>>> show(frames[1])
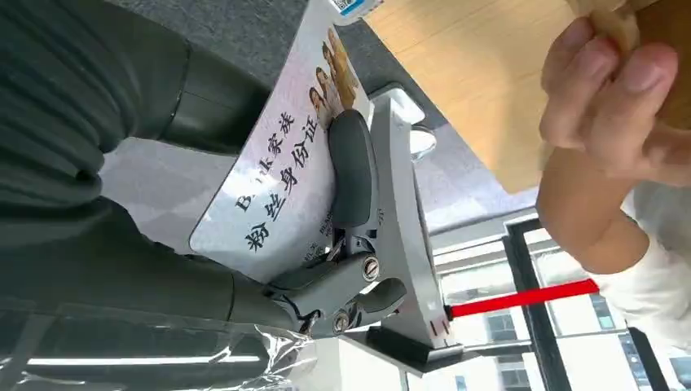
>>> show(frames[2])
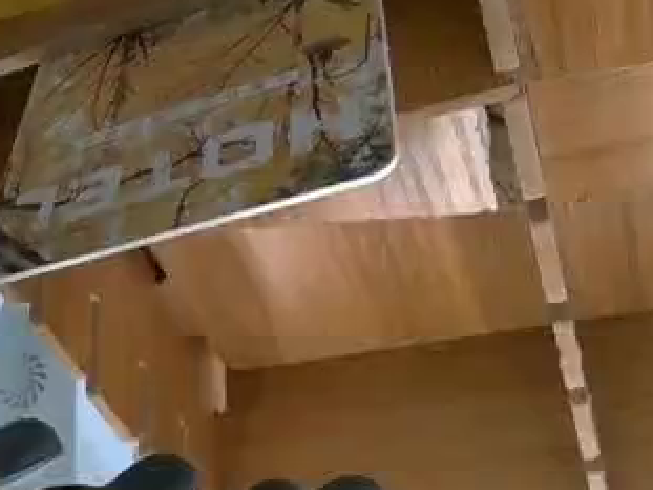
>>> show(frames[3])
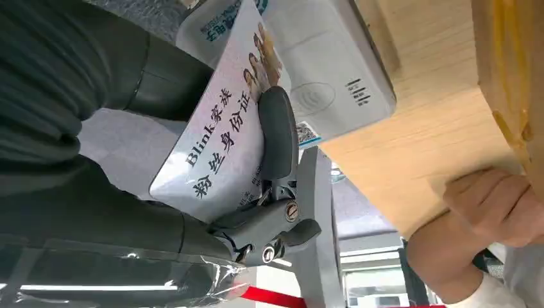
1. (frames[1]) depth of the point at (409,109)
~150 centimetres
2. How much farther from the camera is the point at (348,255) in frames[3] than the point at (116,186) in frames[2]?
337 centimetres
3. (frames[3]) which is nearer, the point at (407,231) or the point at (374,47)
the point at (374,47)
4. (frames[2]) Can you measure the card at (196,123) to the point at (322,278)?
~13 centimetres
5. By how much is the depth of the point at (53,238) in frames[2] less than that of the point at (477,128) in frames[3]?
13 centimetres
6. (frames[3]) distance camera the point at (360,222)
~283 centimetres
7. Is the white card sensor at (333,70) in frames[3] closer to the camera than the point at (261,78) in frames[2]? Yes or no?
no
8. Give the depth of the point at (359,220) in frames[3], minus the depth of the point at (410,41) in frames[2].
263 centimetres
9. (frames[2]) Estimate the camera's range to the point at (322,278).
~24 centimetres
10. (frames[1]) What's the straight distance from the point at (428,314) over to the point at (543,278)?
~254 centimetres
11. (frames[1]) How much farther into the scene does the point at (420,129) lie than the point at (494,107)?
~136 centimetres
